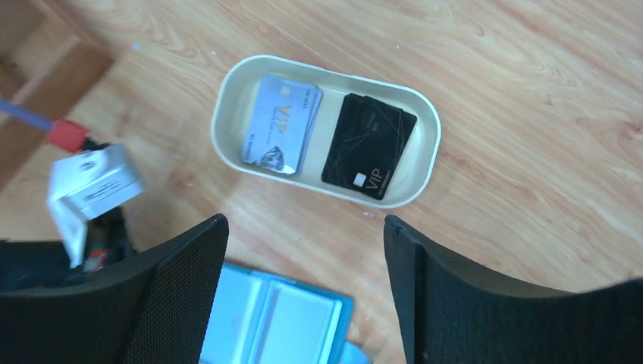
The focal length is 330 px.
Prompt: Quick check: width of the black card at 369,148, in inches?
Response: 2.6

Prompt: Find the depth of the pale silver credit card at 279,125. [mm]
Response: 316

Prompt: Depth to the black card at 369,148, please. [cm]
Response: 30.7

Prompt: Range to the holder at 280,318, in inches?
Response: 12.1

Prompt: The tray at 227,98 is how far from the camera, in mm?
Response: 297

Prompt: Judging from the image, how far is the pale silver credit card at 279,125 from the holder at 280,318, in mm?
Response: 184

